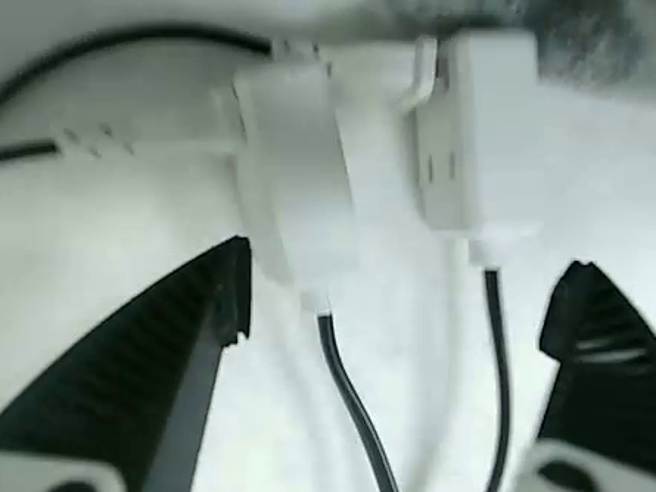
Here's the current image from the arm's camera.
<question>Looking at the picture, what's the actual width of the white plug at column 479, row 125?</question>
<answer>Close to 32 millimeters.</answer>
